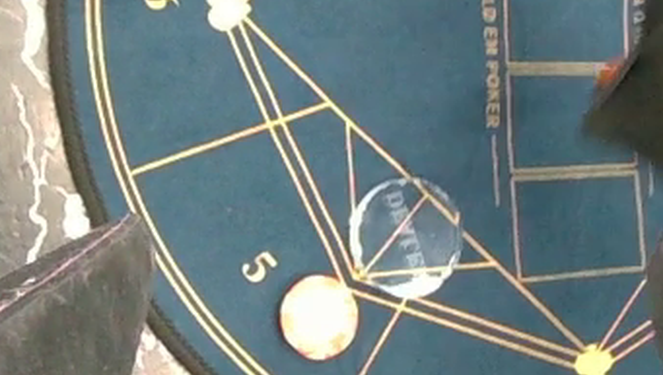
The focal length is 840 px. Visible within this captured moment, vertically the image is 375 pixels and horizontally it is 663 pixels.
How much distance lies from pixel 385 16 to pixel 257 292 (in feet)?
0.545

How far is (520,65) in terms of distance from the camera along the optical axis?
1.602ft

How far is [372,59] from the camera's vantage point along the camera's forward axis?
1.520 ft

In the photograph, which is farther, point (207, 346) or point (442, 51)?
point (442, 51)

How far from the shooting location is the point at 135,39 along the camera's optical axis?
0.429m

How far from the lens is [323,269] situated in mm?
450

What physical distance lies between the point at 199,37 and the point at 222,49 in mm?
13

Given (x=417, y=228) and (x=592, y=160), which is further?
(x=592, y=160)

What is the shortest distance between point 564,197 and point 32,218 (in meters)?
0.292

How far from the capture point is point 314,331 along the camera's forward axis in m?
0.437

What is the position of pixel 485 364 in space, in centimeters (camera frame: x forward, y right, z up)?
(47.4, 8.7, -9.9)

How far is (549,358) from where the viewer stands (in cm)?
48.5

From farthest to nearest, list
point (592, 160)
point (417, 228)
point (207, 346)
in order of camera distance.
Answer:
point (592, 160) > point (417, 228) > point (207, 346)

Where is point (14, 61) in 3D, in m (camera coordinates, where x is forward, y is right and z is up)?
(0.419, -0.153, 0.062)

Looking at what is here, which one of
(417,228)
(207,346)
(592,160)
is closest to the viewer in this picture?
(207,346)

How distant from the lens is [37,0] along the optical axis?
423 millimetres

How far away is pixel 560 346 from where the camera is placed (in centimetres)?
48.7

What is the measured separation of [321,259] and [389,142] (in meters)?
0.074

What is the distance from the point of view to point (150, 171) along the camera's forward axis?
1.408 ft

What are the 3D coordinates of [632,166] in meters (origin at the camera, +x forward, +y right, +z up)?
(0.507, 0.187, 0.013)

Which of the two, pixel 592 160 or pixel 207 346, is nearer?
pixel 207 346

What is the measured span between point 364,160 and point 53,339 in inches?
13.82
